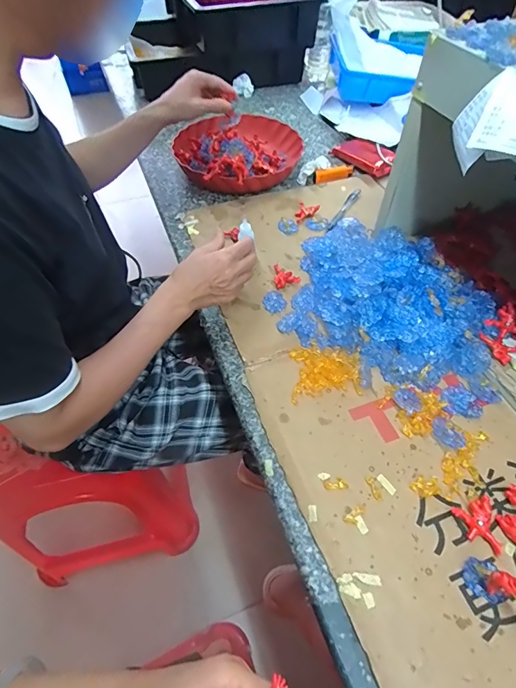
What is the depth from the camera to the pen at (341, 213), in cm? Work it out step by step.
Edge pixels: (358, 189), (327, 232)
Actual span across the view ≈ 9.1 cm
Span in the image = √((358 − 327)² + (232 − 189)²) = 53 px
Focal length ≈ 390 px
Distance from the camera = focal length × actual span / span in the image = 390 × 9.1 / 53 = 67.0 cm
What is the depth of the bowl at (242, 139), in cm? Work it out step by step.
Edge pixels: (172, 155), (304, 146)
Actual span across the view ≈ 24.9 cm
Span in the image = √((304 − 172)² + (155 − 146)²) = 132 px
Distance from the camera = focal length × actual span / span in the image = 390 × 24.9 / 132 = 73.6 cm
